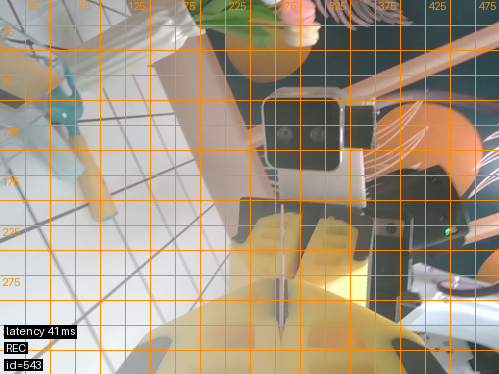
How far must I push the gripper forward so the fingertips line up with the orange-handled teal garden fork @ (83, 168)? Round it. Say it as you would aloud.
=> twenty-seven centimetres
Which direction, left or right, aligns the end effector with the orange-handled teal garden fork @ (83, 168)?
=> left
